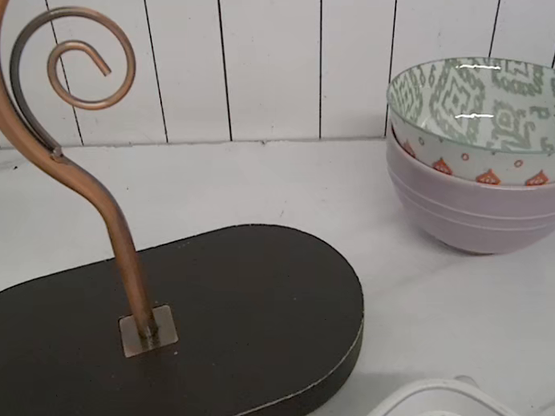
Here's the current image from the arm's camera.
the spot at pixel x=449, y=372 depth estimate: 10.0 in.
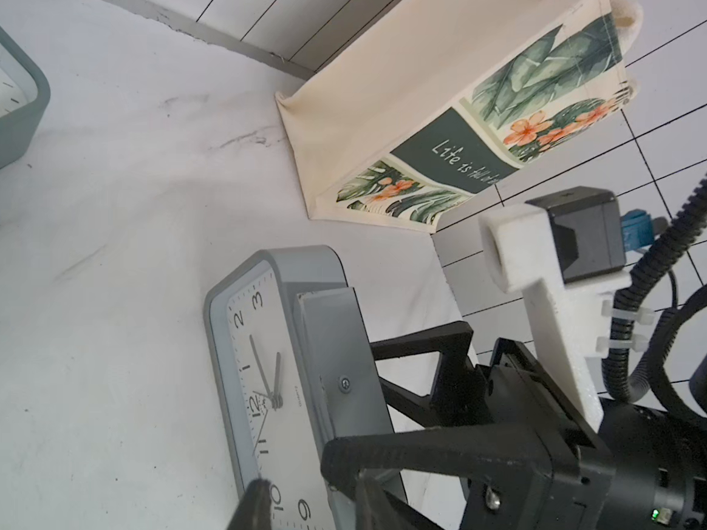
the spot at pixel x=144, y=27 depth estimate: 11.6 in.
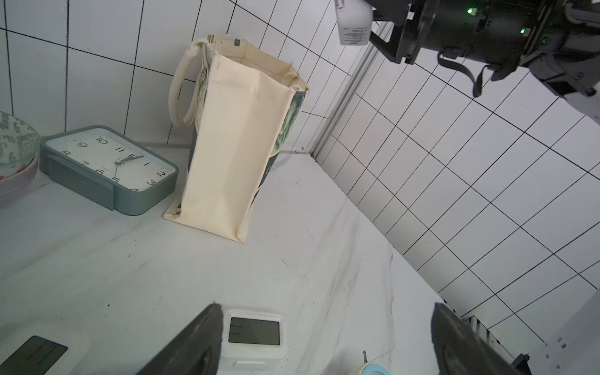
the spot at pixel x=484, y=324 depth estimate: 22.9 in.
